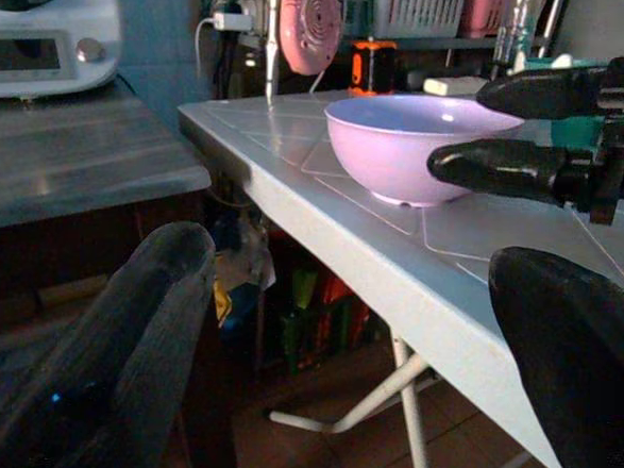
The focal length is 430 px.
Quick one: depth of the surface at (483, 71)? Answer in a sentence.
Looking through the camera, the surface at (483, 71) is about 81.7 cm away.

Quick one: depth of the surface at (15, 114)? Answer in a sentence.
Looking through the camera, the surface at (15, 114) is about 58.3 cm away.

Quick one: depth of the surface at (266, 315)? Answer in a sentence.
Looking through the camera, the surface at (266, 315) is about 101.0 cm away.

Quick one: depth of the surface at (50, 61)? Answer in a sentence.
Looking through the camera, the surface at (50, 61) is about 63.1 cm away.

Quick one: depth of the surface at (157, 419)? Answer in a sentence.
Looking through the camera, the surface at (157, 419) is about 7.1 cm away.

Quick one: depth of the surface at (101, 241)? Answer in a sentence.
Looking through the camera, the surface at (101, 241) is about 38.3 cm away.

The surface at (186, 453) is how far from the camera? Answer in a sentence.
Along the camera's viewing axis, the surface at (186, 453) is 58.4 cm out.

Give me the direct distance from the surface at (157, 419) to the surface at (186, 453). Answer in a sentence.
Going straight from the surface at (157, 419) to the surface at (186, 453) covers 59.4 cm.

